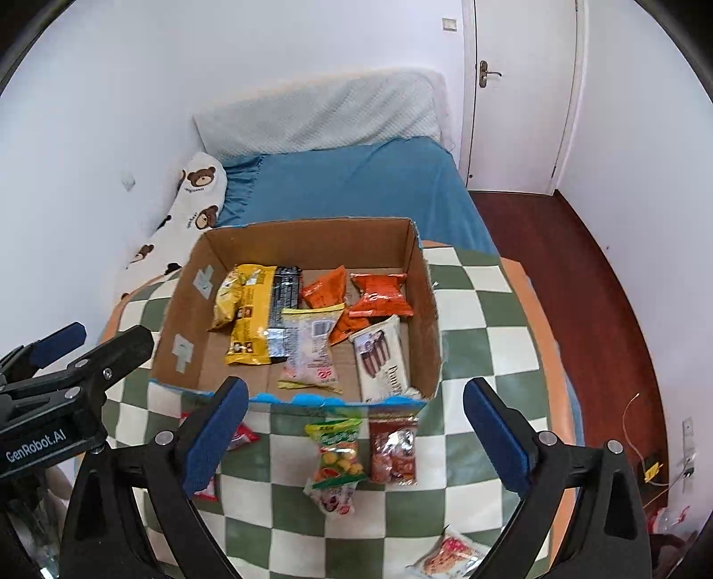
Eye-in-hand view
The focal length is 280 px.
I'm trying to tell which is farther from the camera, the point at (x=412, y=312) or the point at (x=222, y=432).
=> point at (x=412, y=312)
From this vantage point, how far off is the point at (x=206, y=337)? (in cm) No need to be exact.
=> 39
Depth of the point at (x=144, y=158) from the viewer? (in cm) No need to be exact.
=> 91
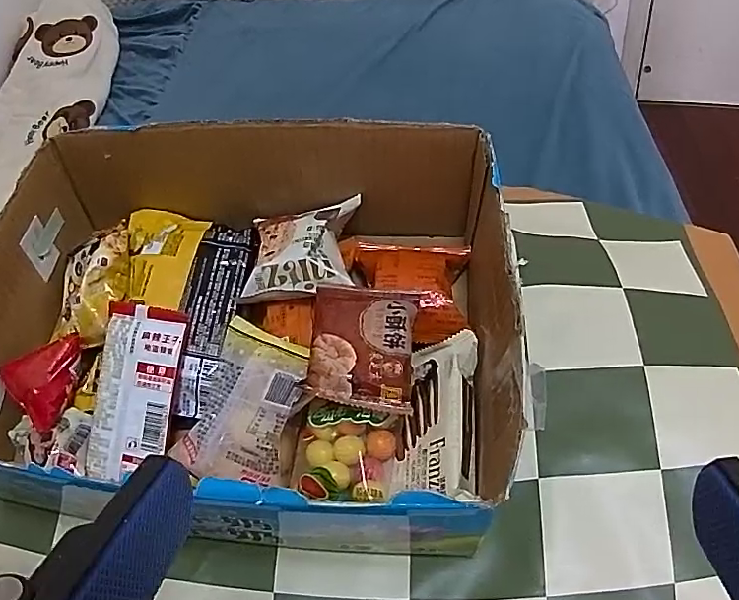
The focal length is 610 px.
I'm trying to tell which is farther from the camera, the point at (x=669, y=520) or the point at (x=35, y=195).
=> point at (x=35, y=195)
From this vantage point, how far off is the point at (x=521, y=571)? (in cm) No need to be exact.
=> 31
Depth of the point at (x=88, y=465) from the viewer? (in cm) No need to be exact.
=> 35
